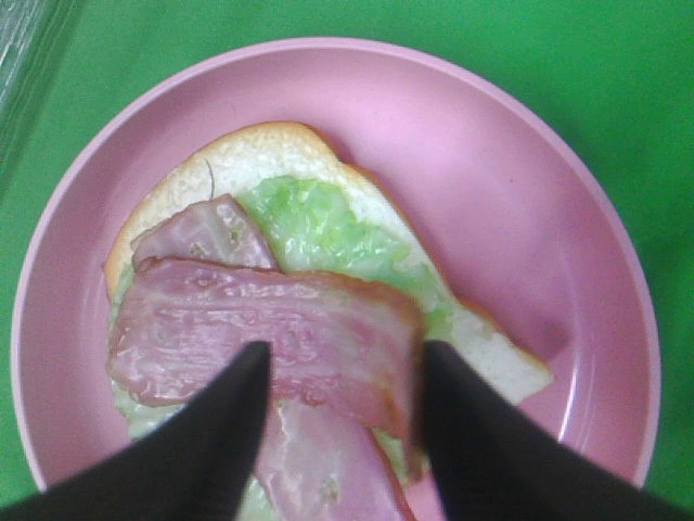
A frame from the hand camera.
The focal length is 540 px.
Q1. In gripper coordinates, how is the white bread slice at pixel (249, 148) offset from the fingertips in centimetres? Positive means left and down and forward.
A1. (3.1, -3.7, 7.8)

